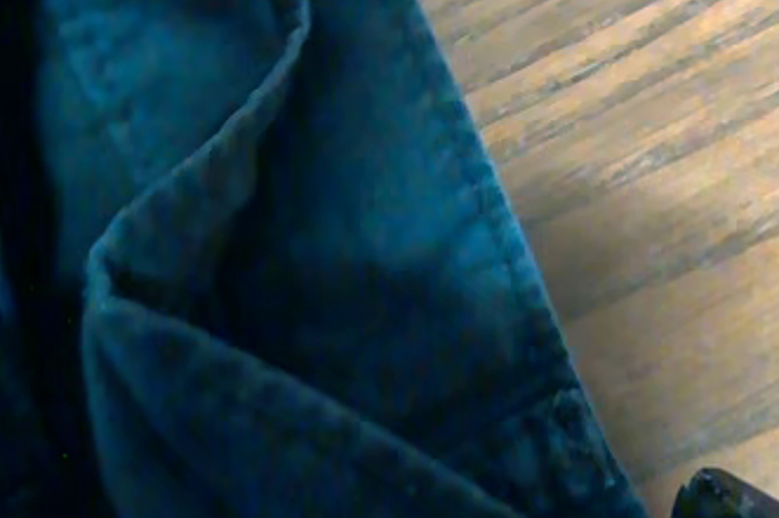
Input: How far ahead of the fingertips is the fabric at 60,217, measured along the gripper's pointing direction? Roughly is fine. Tell me briefly.
Output: Close to 0.03 meters.
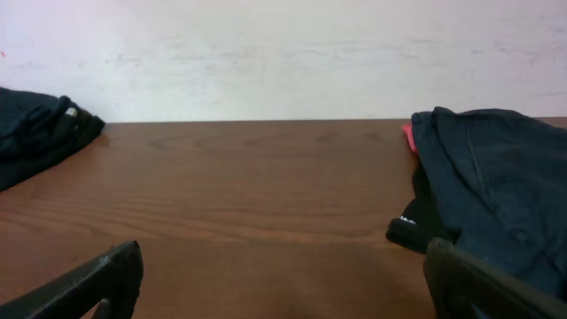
Input: How far ahead of the fingertips is the cloth at 493,151, measured along the gripper's pointing direction? Roughly is fine. Tell me briefly.
Output: Close to 0.29 meters.
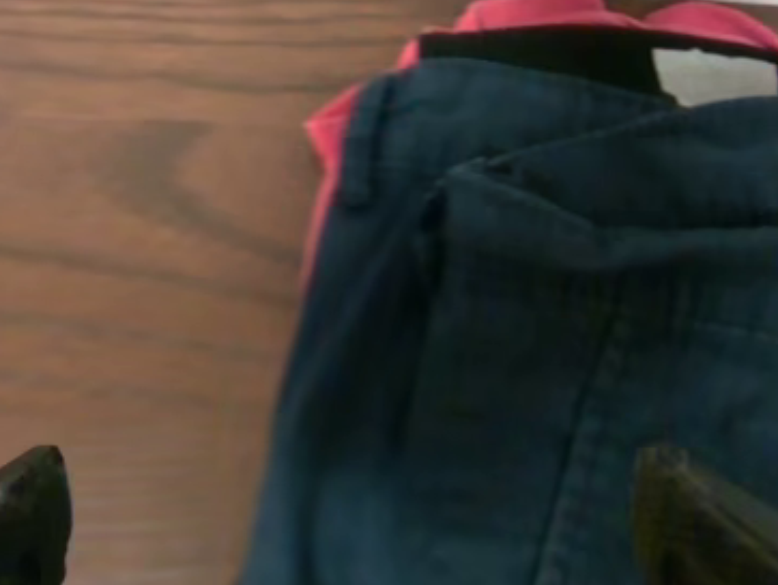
Input: How far ahead of the fingertips is the cloth at 624,272, measured along the gripper's pointing direction? Roughly is fine. Tell me briefly.
Output: Close to 0.08 meters.
